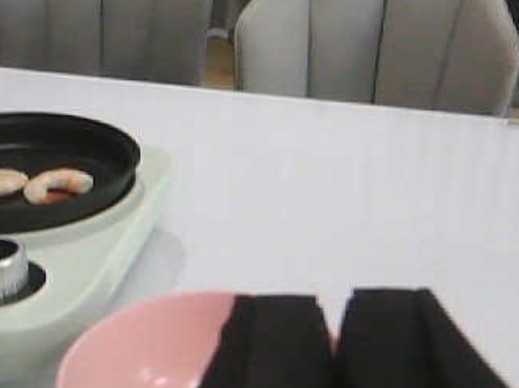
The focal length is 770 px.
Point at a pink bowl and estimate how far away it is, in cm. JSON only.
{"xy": [128, 376], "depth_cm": 37.9}
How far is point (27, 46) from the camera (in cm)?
170.7
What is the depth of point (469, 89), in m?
1.272
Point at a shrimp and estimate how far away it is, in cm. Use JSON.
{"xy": [48, 183], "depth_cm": 51.2}
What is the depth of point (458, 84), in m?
1.292
